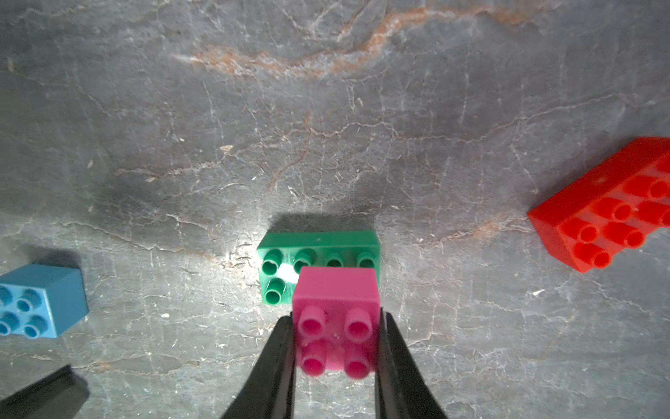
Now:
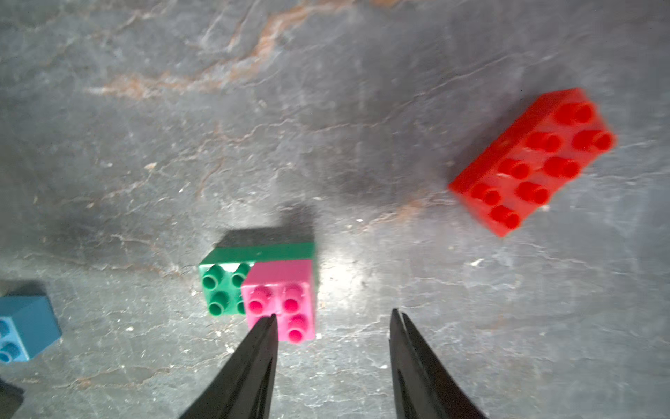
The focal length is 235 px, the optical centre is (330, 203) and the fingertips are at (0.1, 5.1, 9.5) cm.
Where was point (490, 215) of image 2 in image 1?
[572, 250]
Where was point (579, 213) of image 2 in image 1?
[646, 258]
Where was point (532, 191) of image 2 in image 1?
[627, 233]
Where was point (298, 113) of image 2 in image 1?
[394, 117]
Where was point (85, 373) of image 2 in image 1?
[106, 356]
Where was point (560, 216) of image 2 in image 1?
[628, 258]
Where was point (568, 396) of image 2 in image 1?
out of view
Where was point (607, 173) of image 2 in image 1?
out of view
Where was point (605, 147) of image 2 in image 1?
out of view
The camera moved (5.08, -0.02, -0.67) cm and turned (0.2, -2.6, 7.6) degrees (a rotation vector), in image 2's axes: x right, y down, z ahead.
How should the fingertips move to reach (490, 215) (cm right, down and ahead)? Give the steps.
Match in image 1: (572, 250)
Lens distortion: small
With the camera's turn undone = (572, 250) rotated by (-0.2, 2.6, -7.6) degrees = (600, 218)
Disparity in x = 600 - 490 = 110 px
Pixels from centre = 600 - 330 = 270 px
Depth = (focal length * move right - pixels from centre * move ahead) / disparity = (235 * 5.08 - 270 * (-0.67)) / 110 = (1193.8 - (-180.9)) / 110 = 1374.7 / 110 = 12.5 cm
Right of the camera = (x - centre x) * depth / focal length = (490 - 330) * 12.5 / 235 = 8.5 cm
Down from the camera = (y - centre y) * depth / focal length = (215 - 203) * 12.5 / 235 = 0.6 cm
From the fingertips = (right, down, depth) - fingertips = (8.5, 0.6, 12.5) - (0.1, 5.1, 9.5) = (8.4, -4.5, 3.0) cm
Between the fingers? no
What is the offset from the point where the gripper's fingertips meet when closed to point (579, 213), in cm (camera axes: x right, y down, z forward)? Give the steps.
Match in image 1: (646, 258)
Lens distortion: small
With the camera's turn undone = (646, 258) rotated by (-0.2, 2.6, -7.6) degrees = (683, 217)
Disparity in x = 683 - 579 = 104 px
Pixels from centre = 683 - 330 = 353 px
Depth = (focal length * move right - pixels from centre * move ahead) / disparity = (235 * 5.08 - 353 * (-0.67)) / 104 = (1193.8 - (-236.51)) / 104 = 1430.31 / 104 = 13.8 cm
Right of the camera = (x - centre x) * depth / focal length = (579 - 330) * 13.8 / 235 = 14.6 cm
Down from the camera = (y - centre y) * depth / focal length = (213 - 203) * 13.8 / 235 = 0.6 cm
From the fingertips = (right, down, depth) - fingertips = (14.6, 0.6, 13.8) - (0.1, 5.1, 9.5) = (14.5, -4.5, 4.3) cm
Between the fingers? no
